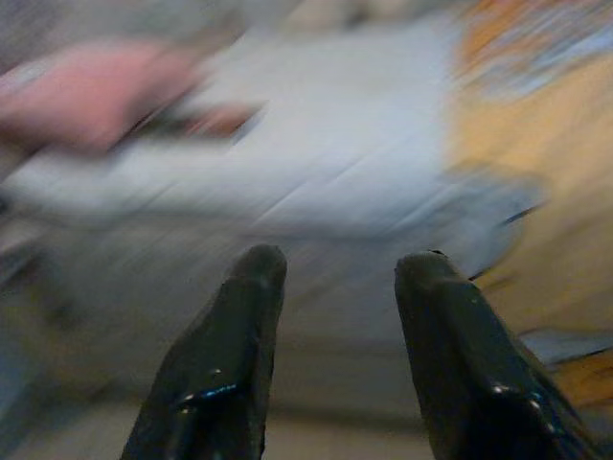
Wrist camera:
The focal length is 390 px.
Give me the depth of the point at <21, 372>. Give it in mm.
approximately 848 mm
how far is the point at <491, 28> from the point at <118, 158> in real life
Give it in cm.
approximately 94.0 cm
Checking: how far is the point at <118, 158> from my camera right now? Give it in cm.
approximately 64.9 cm
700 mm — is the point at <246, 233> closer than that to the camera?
yes
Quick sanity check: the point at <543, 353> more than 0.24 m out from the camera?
yes
